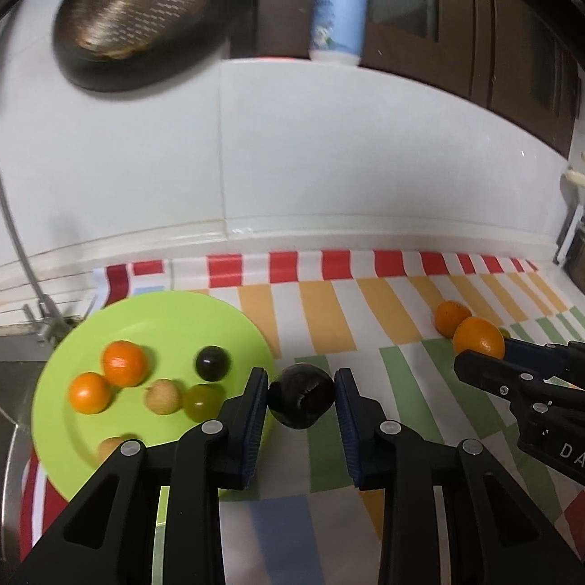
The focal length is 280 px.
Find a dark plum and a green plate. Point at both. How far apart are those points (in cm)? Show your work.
Dark plum: pixel (301, 401), depth ≈ 10.9 cm
Green plate: pixel (78, 432), depth ≈ 14.8 cm
Offset across the image ≈ 18.6 cm
Depth offset = 14.8 - 10.9 = 3.9 cm
Total distance = √(offset across the image² + depth offset²) = √(18.6² + 3.9²) = 19.0 cm
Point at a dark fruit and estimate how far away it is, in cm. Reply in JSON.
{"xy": [212, 362], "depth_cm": 19.3}
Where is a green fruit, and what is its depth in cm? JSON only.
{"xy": [201, 401], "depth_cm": 16.6}
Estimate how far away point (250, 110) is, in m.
0.229
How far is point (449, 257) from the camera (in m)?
0.373
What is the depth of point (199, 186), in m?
0.273
